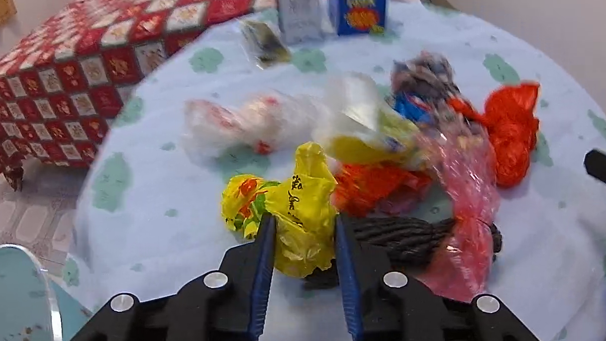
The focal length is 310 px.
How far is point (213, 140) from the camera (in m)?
0.241
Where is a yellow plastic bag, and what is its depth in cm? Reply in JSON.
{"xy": [302, 206], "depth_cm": 11.6}
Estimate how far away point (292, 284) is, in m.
0.174
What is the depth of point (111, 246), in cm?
19.1
